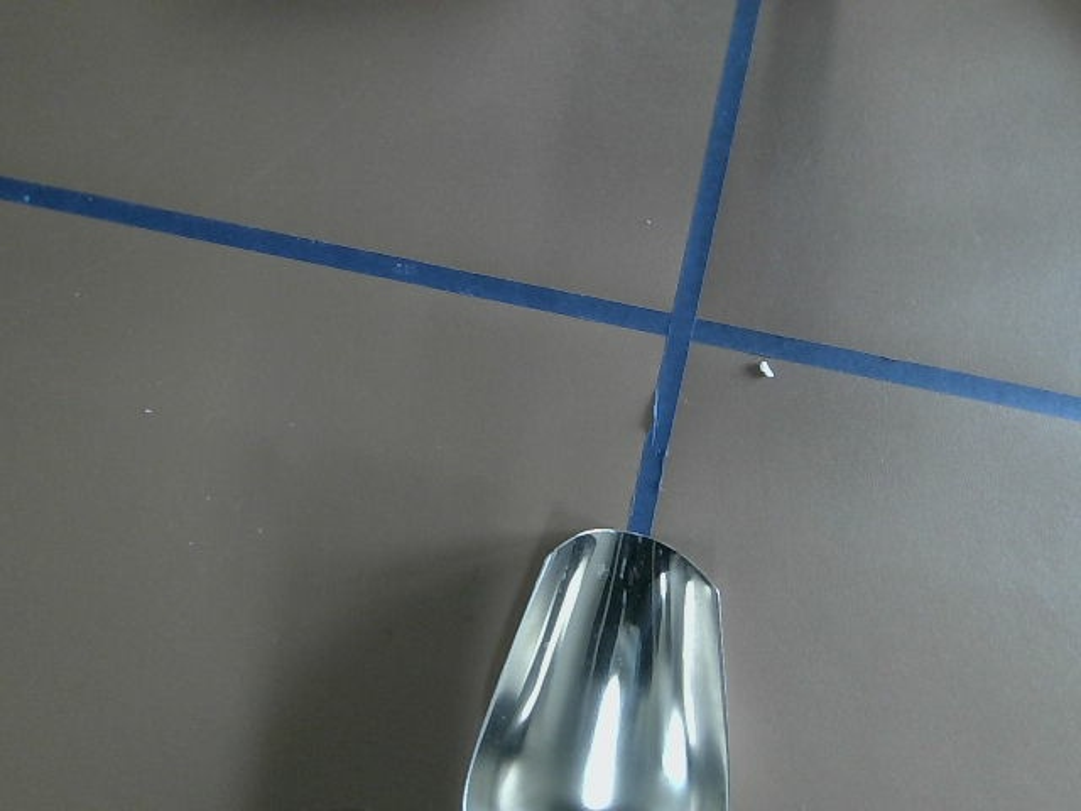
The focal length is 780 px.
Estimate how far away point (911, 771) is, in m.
0.321
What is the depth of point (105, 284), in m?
0.334
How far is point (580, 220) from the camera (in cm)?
33.3
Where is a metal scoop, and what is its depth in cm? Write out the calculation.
Pixel: (605, 713)
Edges: (504, 670), (722, 670)
Span in the image = 722 - 504 = 218 px
True span ≈ 8.7 cm
Depth = focal length * true span / span in the image = 780 * 8.7 / 218 = 31.1 cm
